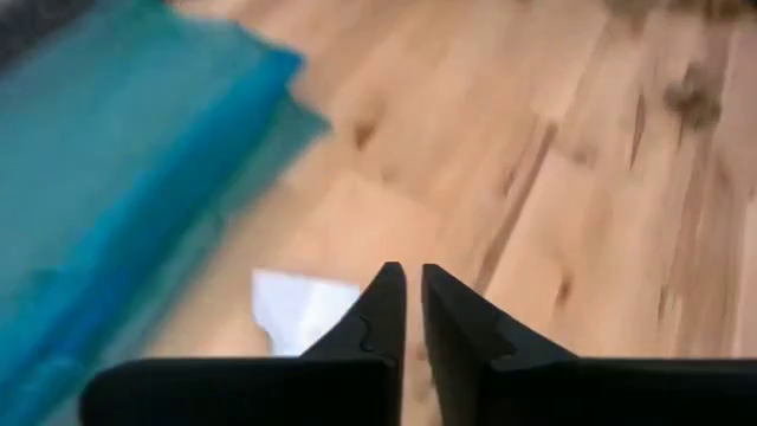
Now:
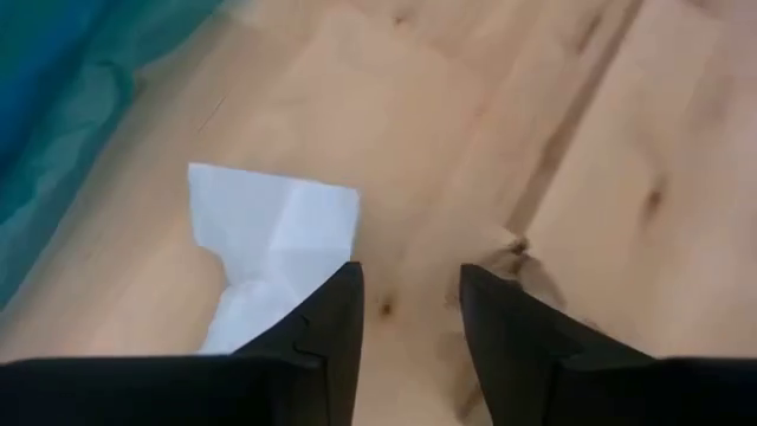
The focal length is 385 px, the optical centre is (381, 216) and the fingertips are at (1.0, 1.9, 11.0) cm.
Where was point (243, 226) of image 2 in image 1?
[286, 312]
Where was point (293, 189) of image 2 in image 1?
[319, 288]
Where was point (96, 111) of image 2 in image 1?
[203, 240]
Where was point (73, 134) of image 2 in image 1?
[189, 255]
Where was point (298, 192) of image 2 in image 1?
[322, 289]
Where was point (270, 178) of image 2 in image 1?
[305, 280]
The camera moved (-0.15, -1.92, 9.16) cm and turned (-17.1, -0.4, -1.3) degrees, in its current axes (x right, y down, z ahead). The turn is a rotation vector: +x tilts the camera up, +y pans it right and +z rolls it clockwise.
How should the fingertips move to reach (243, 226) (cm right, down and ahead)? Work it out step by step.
Match in image 1: (286, 312)
Lens distortion: small
Without the rotation = (286, 312) rotated by (17.1, 0.4, 1.3) degrees = (291, 193)
Parallax in x = 291 - 243 = 48 px
Pixels from centre = 291 - 381 = -90 px
Depth = (focal length * move right - pixels from centre * move ahead) / parallax = (385 * (-0.15) - (-90) * 9.16) / 48 = (-57.75 - (-824.4)) / 48 = 766.65 / 48 = 16.0 cm
Right of the camera = (x - centre x) * depth / focal length = (243 - 381) * 16.0 / 385 = -5.7 cm
Down from the camera = (y - centre y) * depth / focal length = (226 - 216) * 16.0 / 385 = 0.4 cm
From the fingertips = (right, down, depth) - fingertips = (-5.7, 0.4, 16.0) - (1.0, 1.9, 11.0) = (-6.7, -1.5, 5.0) cm
Between the fingers? no
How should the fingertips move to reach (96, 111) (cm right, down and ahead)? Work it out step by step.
Match in image 1: (203, 240)
Lens distortion: small
Without the rotation = (203, 240) rotated by (17.1, 0.4, 1.3) degrees = (202, 119)
Parallax in x = 202 - 96 = 106 px
Pixels from centre = 202 - 381 = -179 px
Depth = (focal length * move right - pixels from centre * move ahead) / parallax = (385 * (-0.15) - (-179) * 9.16) / 106 = (-57.75 - (-1639.64)) / 106 = 1581.89 / 106 = 14.9 cm
Right of the camera: about -11.2 cm
Down from the camera: about -4.1 cm
From the fingertips = (right, down, depth) - fingertips = (-11.2, -4.1, 14.9) - (1.0, 1.9, 11.0) = (-12.2, -6.0, 3.9) cm
Between the fingers? no
